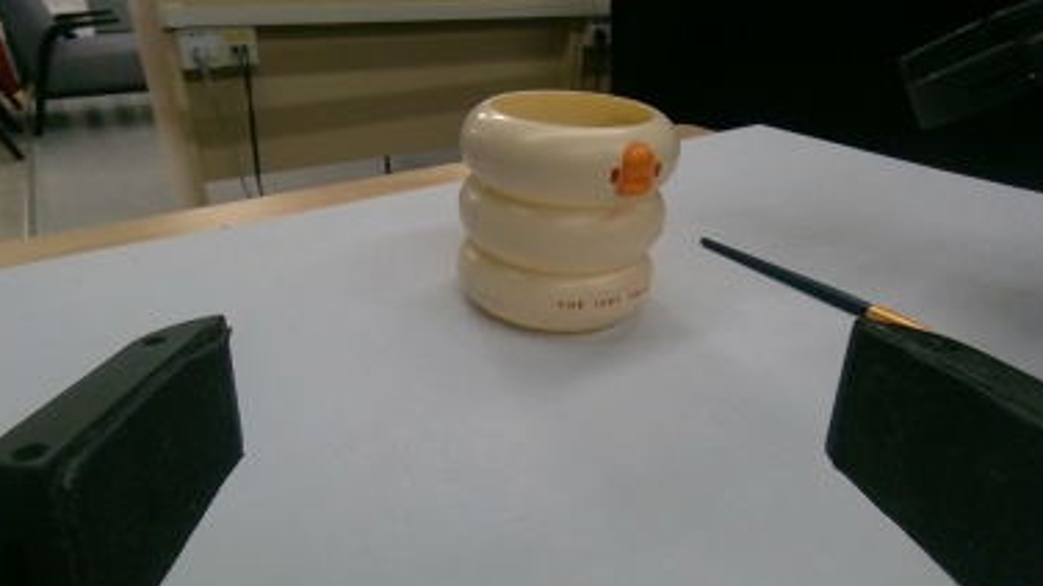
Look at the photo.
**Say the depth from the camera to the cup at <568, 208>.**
Around 26.6 cm.

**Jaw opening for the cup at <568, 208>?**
I'd put it at 9.6 cm.

